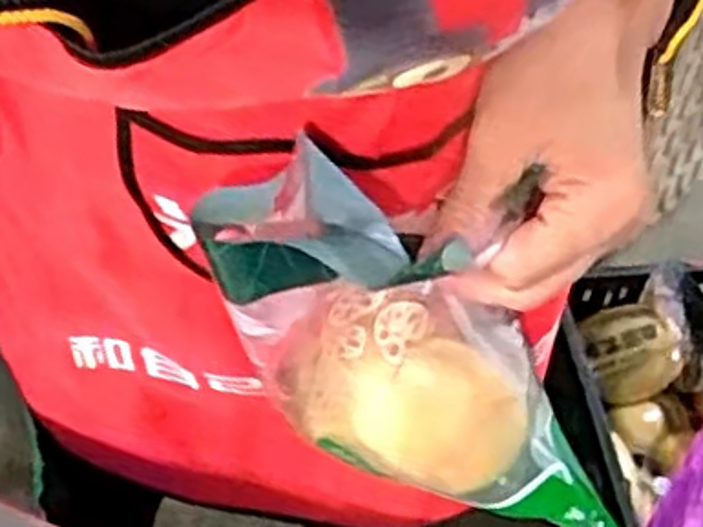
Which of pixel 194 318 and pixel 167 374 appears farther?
pixel 167 374

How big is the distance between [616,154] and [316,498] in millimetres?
431

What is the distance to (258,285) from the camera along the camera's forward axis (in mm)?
410

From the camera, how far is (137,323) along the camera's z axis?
59.4 cm

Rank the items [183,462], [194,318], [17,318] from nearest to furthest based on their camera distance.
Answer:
[194,318] → [17,318] → [183,462]

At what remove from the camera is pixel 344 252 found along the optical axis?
1.303 feet

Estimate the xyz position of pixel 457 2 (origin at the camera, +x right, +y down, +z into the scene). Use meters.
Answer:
(0.029, -0.070, 0.303)

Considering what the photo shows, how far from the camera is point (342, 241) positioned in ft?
1.307

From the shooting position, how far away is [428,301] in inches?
18.05

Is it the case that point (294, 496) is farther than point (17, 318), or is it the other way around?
point (294, 496)

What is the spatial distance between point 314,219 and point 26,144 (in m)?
0.162

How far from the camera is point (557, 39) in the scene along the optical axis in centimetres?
37.7

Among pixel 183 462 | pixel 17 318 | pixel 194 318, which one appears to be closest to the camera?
pixel 194 318

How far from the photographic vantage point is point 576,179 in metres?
0.377

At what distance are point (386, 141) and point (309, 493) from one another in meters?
0.348

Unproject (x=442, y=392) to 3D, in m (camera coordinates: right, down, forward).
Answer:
(0.042, 0.060, 0.490)

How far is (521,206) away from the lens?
0.395 metres

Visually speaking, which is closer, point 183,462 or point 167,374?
point 167,374

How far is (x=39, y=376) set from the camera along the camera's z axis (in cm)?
69.2

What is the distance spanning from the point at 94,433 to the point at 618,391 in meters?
0.788

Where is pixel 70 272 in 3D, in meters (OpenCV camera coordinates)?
(-0.149, 0.006, 0.575)

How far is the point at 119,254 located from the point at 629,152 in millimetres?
267

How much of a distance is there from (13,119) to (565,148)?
25.6cm
